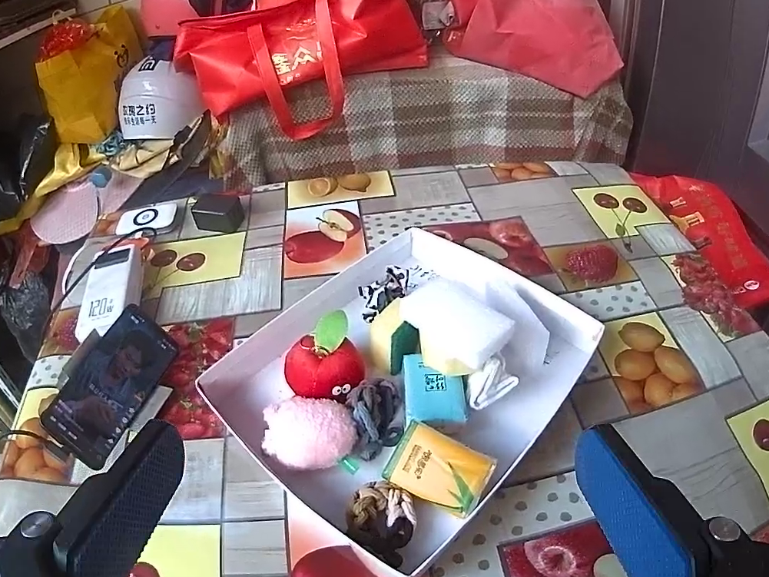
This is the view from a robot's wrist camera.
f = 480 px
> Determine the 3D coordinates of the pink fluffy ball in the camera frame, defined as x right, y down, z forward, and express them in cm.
-5.3, 10.2, 35.2
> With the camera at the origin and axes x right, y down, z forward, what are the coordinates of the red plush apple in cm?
-4.7, 5.6, 39.7
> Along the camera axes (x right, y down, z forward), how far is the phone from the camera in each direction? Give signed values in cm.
-25.2, 8.0, 38.8
